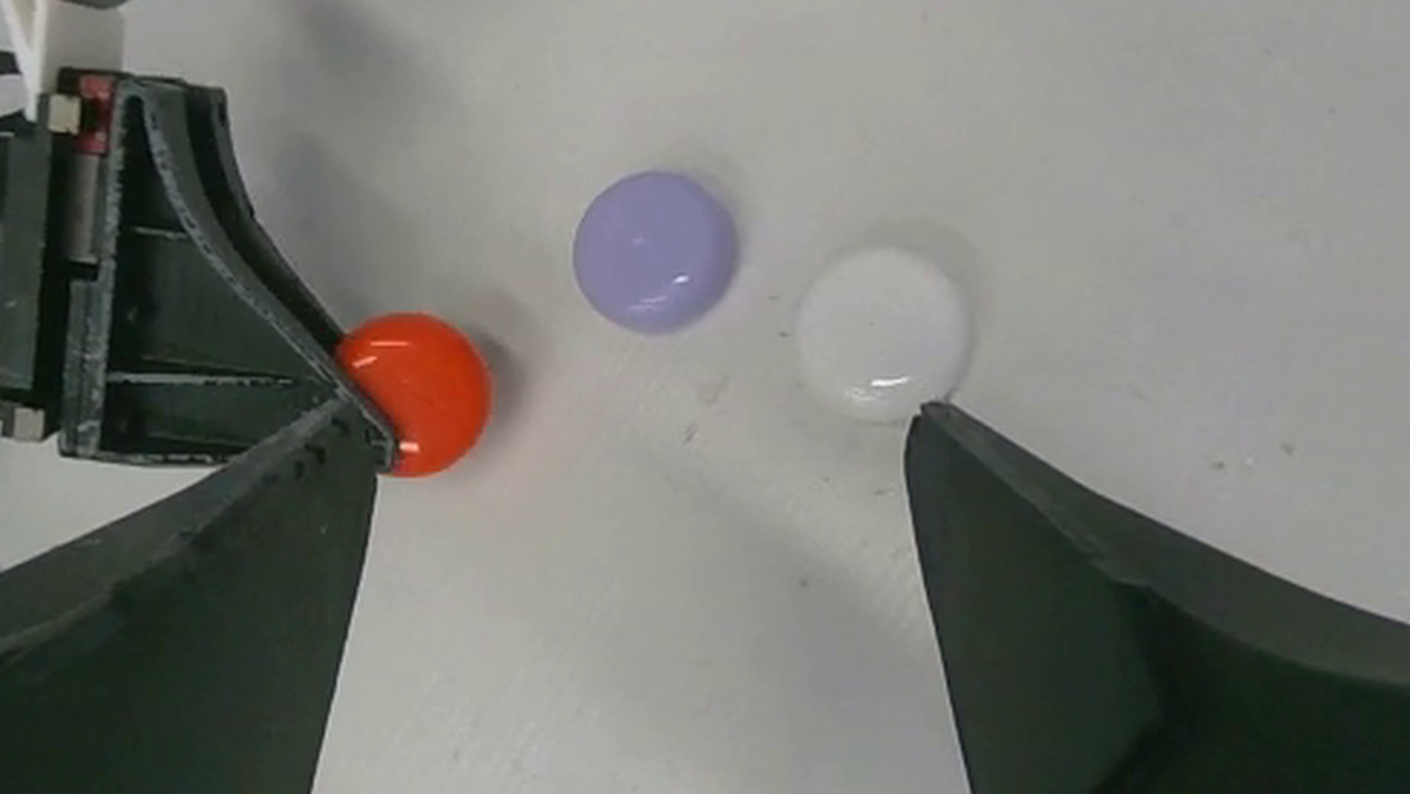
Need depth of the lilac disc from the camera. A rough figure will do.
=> 335mm
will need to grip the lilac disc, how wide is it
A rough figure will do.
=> 48mm
